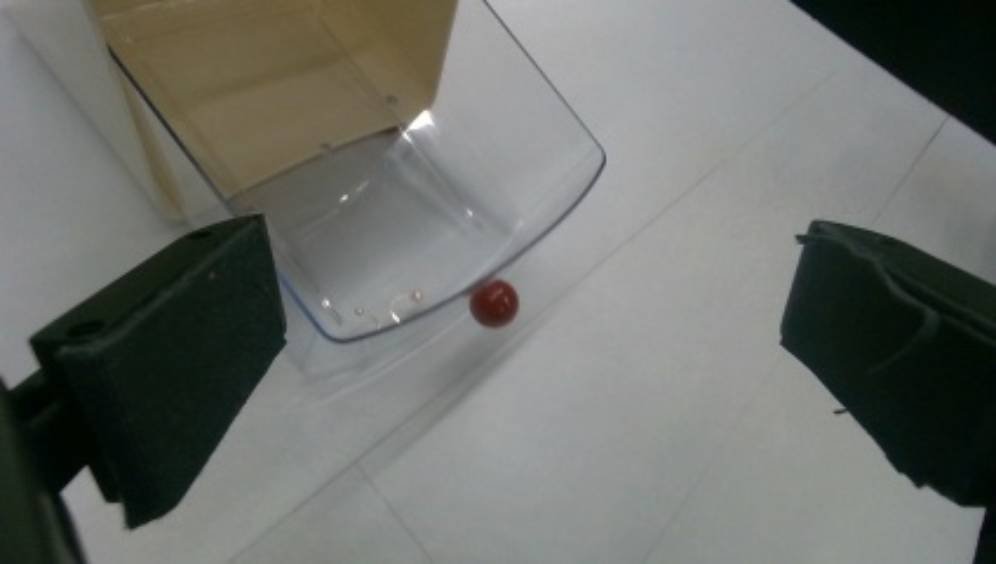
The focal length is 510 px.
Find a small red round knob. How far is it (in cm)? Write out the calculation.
Position in the image: (494, 304)
Edges: (470, 304), (517, 304)
Apparent size = 517 - 470 = 47 px
Actual size: about 1.6 cm
Depth = focal length * actual size / apparent size = 510 * 1.6 / 47 = 17.4 cm
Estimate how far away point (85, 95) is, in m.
0.17
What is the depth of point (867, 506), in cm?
21.6
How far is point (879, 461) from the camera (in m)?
0.23
